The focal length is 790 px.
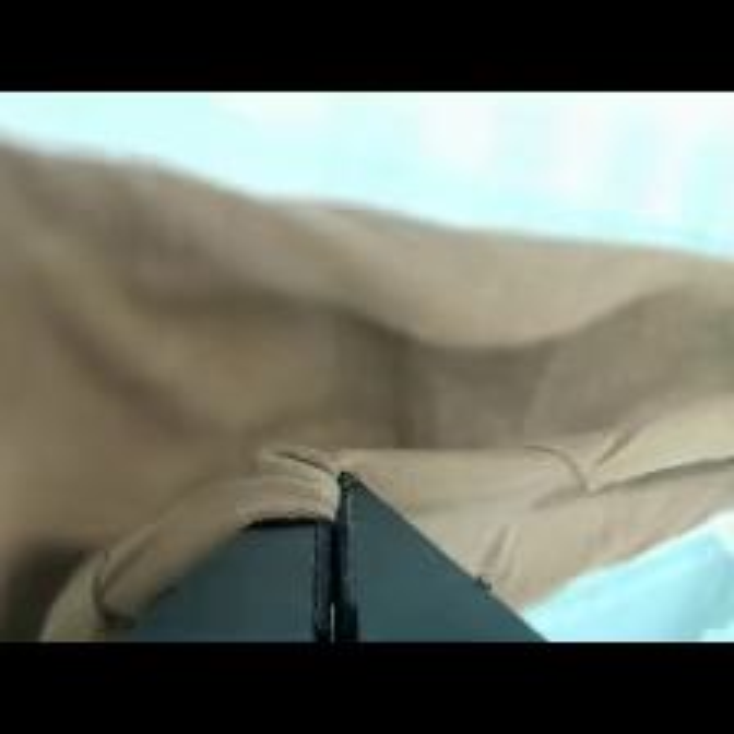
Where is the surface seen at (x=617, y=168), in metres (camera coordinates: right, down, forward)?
(0.121, -0.093, 0.345)

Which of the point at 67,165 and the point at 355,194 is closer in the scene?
the point at 67,165

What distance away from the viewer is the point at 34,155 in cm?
18.5

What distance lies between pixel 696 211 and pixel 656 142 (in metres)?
0.059

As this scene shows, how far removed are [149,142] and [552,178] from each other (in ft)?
0.581

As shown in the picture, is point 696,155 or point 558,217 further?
point 696,155

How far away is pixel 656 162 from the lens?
36.4 centimetres

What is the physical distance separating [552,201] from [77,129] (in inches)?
7.83

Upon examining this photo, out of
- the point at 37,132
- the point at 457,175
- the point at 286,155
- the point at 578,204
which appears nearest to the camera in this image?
the point at 37,132

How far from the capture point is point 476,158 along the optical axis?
0.285 metres

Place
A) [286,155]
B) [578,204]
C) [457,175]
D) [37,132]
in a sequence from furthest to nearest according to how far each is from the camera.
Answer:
[578,204] > [457,175] > [286,155] > [37,132]

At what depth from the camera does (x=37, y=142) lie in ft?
0.608

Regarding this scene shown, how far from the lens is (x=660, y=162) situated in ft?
1.203

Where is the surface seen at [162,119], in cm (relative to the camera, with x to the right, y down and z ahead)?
(-4.6, -6.7, 20.3)

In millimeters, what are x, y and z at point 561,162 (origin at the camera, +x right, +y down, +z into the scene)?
(89, -88, 318)

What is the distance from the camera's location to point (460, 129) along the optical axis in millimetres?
275

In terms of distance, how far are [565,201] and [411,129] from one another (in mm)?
97

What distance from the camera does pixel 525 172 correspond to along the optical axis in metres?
0.304

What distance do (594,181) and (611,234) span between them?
30mm

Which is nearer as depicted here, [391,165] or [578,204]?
[391,165]

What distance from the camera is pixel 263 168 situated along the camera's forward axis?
227 mm

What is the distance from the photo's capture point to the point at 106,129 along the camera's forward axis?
0.637 feet

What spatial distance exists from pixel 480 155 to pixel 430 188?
27 mm
